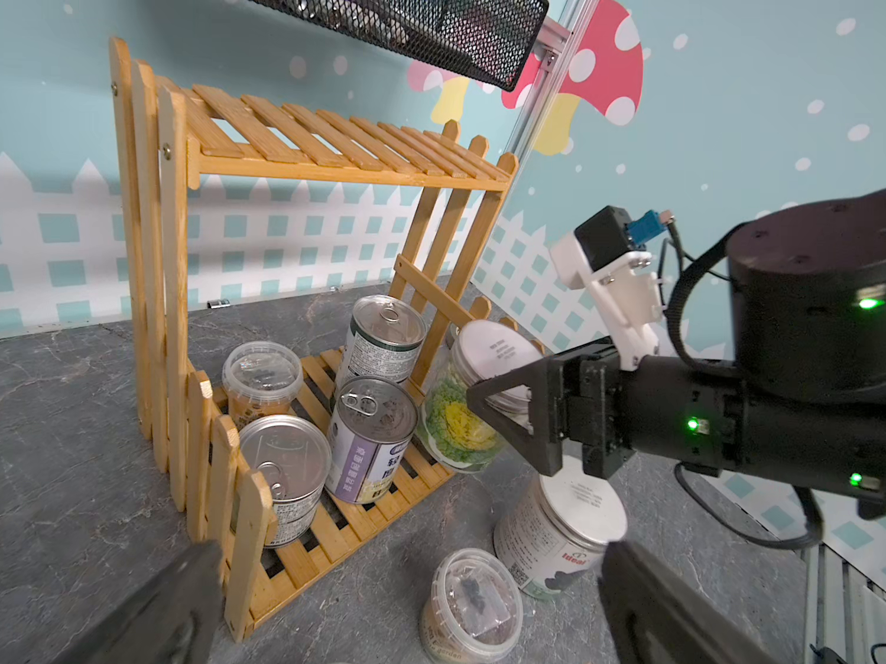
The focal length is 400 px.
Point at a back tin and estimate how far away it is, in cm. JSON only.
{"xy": [386, 338], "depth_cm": 36.3}
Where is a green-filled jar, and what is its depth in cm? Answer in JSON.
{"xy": [453, 423], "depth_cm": 33.7}
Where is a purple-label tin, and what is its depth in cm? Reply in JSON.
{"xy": [370, 436], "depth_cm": 32.0}
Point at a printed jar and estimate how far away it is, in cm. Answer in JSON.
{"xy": [560, 527], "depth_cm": 33.0}
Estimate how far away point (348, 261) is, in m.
0.709
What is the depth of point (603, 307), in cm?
24.8
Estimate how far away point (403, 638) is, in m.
0.312
